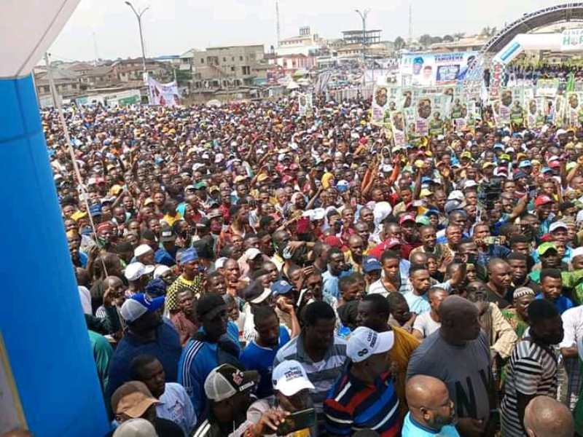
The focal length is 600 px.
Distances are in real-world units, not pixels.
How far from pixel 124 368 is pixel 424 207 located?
5075 mm

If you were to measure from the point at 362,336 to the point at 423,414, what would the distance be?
1.92ft

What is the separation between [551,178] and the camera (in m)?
8.84

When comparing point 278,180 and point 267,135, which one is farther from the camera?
point 267,135

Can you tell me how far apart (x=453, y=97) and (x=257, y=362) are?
1380cm

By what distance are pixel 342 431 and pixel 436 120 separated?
524 inches

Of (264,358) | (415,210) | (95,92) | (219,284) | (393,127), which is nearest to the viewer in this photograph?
(264,358)

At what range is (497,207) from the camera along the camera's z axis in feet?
25.3

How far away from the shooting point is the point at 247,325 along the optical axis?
4645 mm

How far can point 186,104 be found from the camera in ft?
169

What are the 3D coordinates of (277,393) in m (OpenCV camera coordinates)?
(-0.07, 0.86, 2.95)

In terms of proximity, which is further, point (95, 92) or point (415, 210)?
point (95, 92)

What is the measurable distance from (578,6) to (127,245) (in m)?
33.1

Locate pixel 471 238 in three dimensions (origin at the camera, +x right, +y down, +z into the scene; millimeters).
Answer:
(1839, 204, 6148)

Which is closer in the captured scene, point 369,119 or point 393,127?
point 393,127

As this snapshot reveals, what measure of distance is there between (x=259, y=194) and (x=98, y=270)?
3.78m

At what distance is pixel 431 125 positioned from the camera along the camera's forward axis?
15.4 m

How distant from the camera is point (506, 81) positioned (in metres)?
30.5

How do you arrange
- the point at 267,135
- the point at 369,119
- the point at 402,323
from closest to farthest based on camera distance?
the point at 402,323, the point at 267,135, the point at 369,119

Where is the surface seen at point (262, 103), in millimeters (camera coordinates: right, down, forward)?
(-1859, -7412, 38938)

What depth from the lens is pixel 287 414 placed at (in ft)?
9.07

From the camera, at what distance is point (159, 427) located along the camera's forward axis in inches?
119

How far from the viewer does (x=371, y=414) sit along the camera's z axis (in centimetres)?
311
